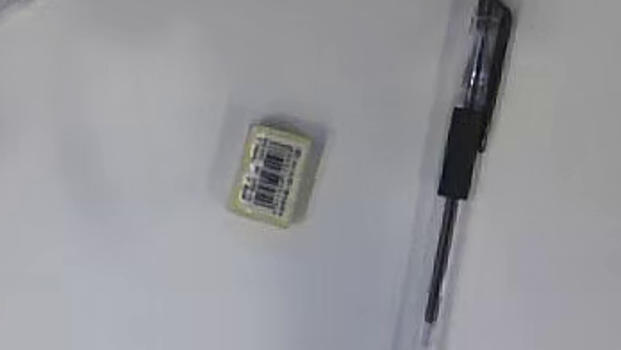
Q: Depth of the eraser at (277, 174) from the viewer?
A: Maybe 11.6in.
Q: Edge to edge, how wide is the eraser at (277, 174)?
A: I'd say 1.0in.
